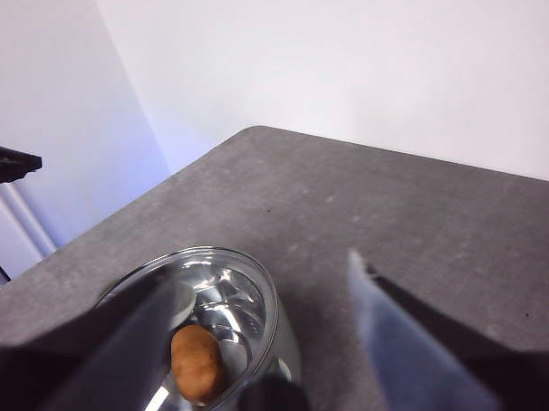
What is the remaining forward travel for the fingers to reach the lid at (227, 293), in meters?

0.336 meters

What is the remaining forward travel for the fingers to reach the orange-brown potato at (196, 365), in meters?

0.228 meters

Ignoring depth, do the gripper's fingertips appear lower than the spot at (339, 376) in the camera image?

no

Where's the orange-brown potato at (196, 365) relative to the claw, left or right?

left

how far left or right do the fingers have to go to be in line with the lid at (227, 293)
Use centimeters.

left by 5.0 centimeters

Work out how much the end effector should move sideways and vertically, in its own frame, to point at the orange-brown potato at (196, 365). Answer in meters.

left by 0.075 meters, down by 0.260 meters

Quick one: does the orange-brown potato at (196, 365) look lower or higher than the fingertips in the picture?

lower

